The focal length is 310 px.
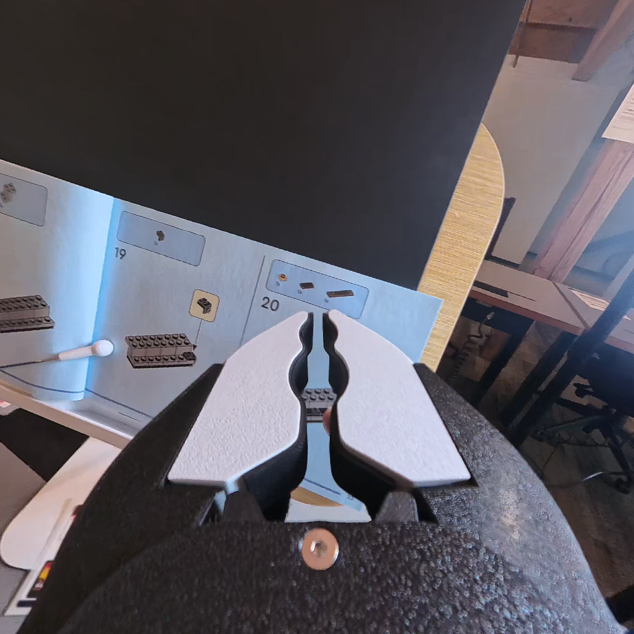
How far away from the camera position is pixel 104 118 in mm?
177

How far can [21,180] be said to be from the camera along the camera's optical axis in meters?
0.172

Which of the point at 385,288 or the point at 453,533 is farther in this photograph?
the point at 385,288

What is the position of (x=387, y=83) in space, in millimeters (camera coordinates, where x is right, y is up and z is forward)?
(33, 108, 150)

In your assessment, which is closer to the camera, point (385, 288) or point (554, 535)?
point (554, 535)

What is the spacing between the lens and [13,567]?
231 mm

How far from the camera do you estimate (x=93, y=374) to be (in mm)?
193

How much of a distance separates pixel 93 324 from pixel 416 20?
0.758 feet

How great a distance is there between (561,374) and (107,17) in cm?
140.6

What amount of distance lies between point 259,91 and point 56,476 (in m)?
0.378

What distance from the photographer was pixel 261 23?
15.7cm

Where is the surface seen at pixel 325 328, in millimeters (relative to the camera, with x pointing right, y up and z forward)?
(4, -5, 123)

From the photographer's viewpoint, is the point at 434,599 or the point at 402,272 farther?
the point at 402,272

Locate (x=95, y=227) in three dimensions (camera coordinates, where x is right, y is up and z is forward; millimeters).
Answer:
(-123, 48, 175)

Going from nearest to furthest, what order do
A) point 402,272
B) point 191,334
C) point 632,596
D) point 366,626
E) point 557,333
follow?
point 366,626
point 402,272
point 191,334
point 632,596
point 557,333

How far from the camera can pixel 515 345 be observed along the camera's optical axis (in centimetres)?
152.3

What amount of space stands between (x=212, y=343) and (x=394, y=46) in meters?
0.171

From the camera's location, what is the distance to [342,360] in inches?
3.80

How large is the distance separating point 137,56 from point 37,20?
64mm

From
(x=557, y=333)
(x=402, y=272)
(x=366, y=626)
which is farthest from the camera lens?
(x=557, y=333)

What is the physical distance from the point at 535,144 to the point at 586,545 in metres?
4.623

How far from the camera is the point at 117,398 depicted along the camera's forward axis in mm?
191

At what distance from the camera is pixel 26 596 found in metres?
0.218
